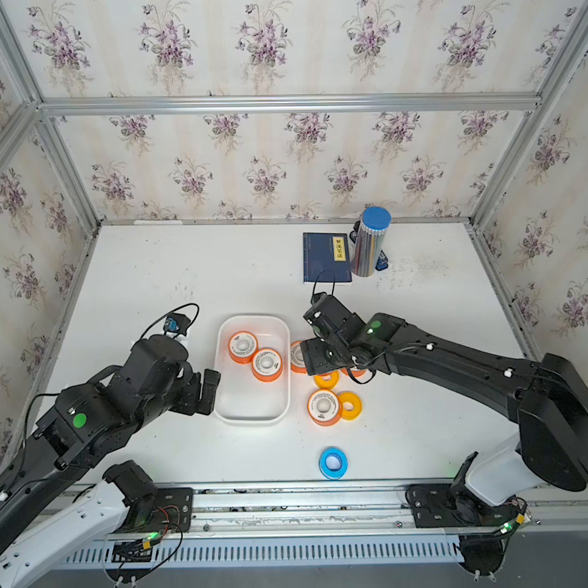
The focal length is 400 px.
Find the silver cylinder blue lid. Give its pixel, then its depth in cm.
(367, 238), 98.7 cm
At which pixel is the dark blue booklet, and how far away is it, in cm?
(326, 255), 114.0 cm
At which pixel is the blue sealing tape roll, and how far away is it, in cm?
(333, 463), 80.3 cm
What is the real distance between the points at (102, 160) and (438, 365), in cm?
98.4
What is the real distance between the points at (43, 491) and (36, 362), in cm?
65.1
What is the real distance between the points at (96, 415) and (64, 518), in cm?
23.6
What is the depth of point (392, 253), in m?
1.152
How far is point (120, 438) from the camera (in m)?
0.473
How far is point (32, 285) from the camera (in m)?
0.973
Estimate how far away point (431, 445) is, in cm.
82.9
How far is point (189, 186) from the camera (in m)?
1.184
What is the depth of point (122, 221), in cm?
126.0
